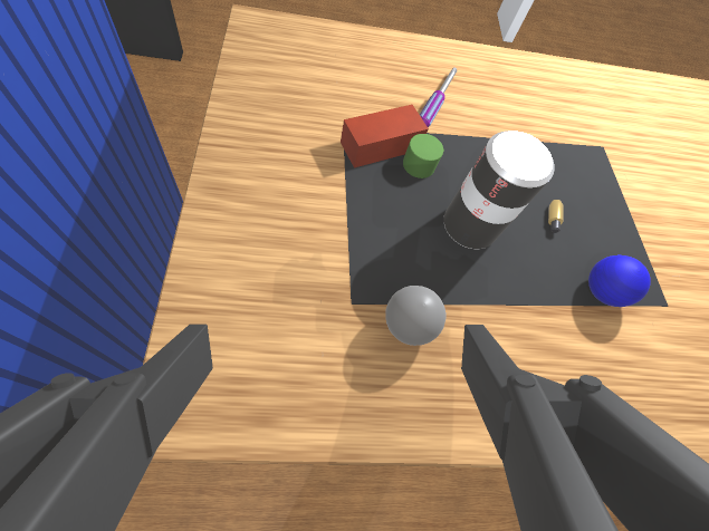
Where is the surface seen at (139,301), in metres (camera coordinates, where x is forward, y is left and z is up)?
(0.814, 0.431, -0.073)

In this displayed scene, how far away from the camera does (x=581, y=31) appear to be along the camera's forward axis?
6.310ft

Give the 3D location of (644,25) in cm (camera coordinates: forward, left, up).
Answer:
(203.7, -146.0, 120.9)

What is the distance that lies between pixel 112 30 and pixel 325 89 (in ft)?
1.215

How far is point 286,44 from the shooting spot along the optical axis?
1.877ft

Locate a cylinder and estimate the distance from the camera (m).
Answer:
[422,155], 0.470 m

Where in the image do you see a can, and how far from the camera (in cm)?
(498, 189), 36.9 cm

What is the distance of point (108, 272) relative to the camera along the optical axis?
680mm

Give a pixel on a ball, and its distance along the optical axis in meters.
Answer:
(415, 315), 0.356 meters

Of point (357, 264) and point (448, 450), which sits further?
point (357, 264)

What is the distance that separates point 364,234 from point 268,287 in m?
0.120

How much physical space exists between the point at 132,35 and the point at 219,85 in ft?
3.785

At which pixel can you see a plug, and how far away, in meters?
(555, 215), 0.483 meters

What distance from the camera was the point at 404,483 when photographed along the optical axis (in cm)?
94.7

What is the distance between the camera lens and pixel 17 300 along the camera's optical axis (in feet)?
1.534

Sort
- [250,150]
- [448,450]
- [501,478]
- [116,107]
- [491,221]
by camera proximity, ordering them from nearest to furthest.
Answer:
[448,450] → [491,221] → [250,150] → [116,107] → [501,478]

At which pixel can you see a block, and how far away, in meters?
(381, 134), 0.470 meters

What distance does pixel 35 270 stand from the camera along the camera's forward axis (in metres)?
0.495

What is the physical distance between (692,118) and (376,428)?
2.272 feet

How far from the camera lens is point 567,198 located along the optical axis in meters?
0.519

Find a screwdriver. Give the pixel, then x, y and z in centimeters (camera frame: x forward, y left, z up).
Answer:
(436, 100), at (53.8, -10.8, 21.8)

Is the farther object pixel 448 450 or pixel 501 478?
pixel 501 478

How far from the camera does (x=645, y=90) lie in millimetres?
649
